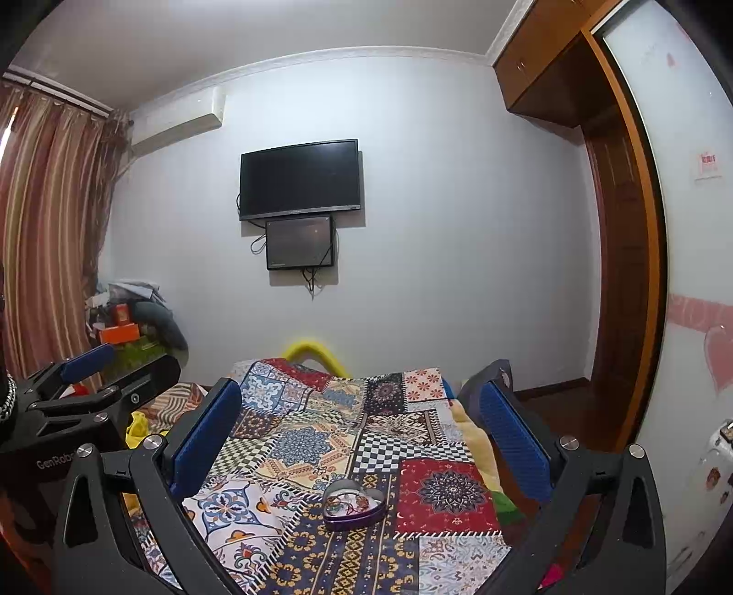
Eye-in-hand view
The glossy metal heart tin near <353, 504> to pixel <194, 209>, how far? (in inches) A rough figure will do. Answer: 75 in.
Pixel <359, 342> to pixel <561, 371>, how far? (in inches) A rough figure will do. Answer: 60 in.
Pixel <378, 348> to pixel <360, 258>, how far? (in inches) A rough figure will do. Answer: 21 in.
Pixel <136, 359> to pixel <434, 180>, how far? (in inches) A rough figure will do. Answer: 83 in.
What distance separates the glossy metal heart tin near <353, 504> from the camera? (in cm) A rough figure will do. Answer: 36 cm.
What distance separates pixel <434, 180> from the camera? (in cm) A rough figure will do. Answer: 153 cm.
